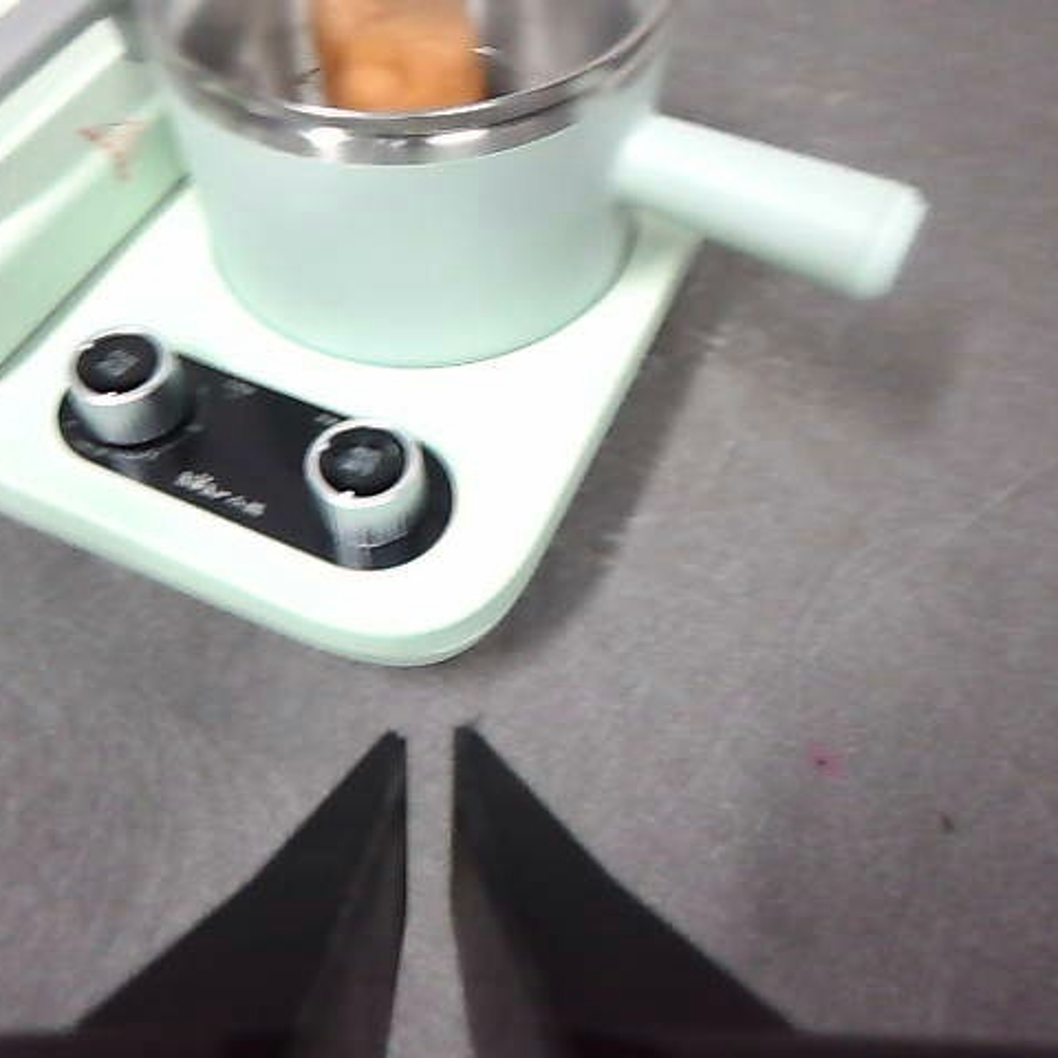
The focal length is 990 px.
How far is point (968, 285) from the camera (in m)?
0.414
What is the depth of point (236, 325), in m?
0.341
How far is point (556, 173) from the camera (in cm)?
27.5
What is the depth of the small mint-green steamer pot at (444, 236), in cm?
28.4
